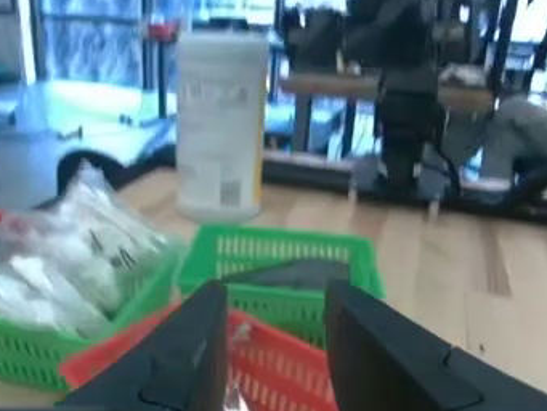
**Question:** Give the along-axis distance from the fingertip plane to the green basket at 235,249. Tell me briefly.
**Answer:** The green basket at 235,249: 0.339 m.

**Question:** Under 0.48 m from my fingertips to the red basket at 276,365? Answer yes or no.
**Answer:** Yes.

**Question:** Where's the green basket at 235,249 relative to the claw, left or right? Tell me briefly.
**Answer:** Left, judging by the image.

